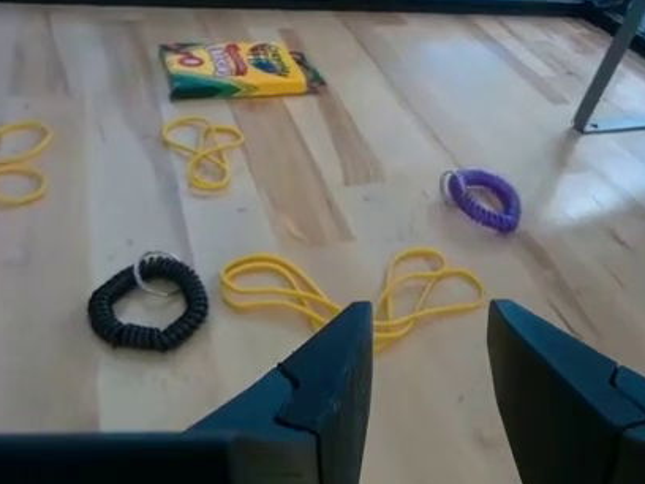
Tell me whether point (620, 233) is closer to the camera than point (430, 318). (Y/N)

N

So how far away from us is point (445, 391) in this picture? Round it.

I'd estimate 9 in.

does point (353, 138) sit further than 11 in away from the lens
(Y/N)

Y

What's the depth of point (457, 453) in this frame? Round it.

It's 8 in away.

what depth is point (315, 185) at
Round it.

It's 13 in away.

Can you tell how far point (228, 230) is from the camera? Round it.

Point (228, 230) sits about 11 in away.

